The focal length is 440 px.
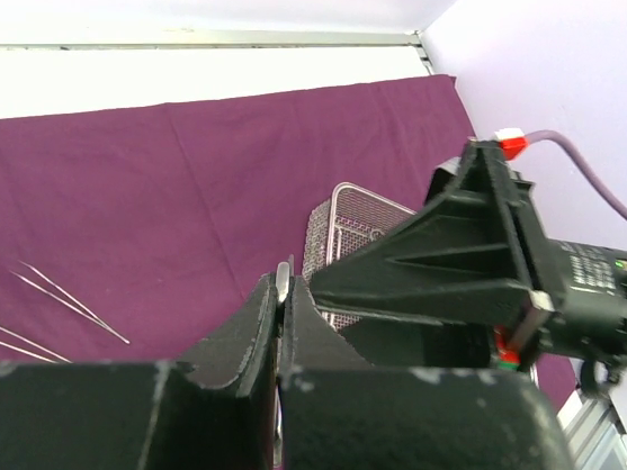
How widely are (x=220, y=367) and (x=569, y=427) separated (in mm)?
832

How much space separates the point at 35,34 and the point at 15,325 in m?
0.299

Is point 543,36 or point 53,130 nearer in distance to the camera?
point 53,130

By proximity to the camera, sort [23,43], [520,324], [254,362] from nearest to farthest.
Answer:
[254,362] < [520,324] < [23,43]

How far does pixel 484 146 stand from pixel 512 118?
0.636 metres

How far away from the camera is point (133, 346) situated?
40.1 centimetres

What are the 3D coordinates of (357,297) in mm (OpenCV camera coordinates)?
(17, 24, 173)

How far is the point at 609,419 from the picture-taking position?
0.792 m

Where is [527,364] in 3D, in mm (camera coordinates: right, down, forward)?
(89, 54, 185)

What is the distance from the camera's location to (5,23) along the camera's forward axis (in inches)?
16.82

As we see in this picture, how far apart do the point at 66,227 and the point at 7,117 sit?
0.390 ft

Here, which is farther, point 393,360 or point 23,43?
point 23,43

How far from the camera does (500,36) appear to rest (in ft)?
2.528

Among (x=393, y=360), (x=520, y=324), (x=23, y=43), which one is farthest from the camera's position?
(x=23, y=43)

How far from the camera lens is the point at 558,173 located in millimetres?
761

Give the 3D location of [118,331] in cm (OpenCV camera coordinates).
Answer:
(-17.8, 8.8, 39.8)

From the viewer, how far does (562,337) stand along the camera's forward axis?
20.4cm

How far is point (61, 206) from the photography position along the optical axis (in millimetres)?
404

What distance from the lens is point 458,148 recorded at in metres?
0.793

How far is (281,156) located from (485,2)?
1.653 feet

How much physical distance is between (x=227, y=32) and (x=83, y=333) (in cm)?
42.4

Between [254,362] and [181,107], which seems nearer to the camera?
[254,362]

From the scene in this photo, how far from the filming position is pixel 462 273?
0.186m
